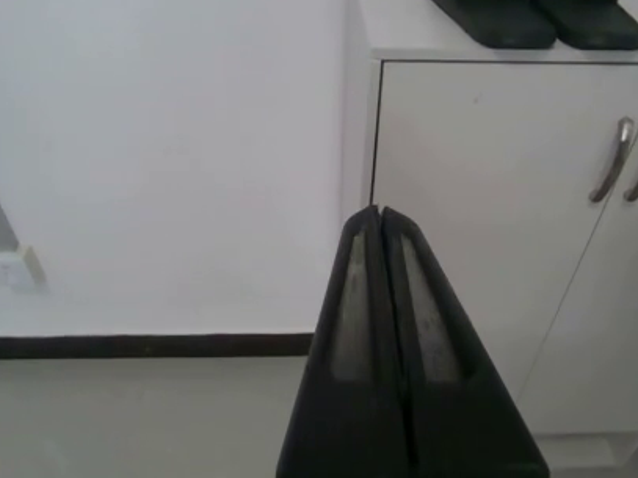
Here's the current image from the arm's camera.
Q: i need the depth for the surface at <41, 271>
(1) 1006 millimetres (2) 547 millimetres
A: 1
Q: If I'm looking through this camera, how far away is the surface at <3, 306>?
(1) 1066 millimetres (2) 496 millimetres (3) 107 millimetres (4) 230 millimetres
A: 1
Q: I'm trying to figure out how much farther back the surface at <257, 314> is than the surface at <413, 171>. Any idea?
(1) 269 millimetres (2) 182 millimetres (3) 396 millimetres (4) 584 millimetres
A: 4
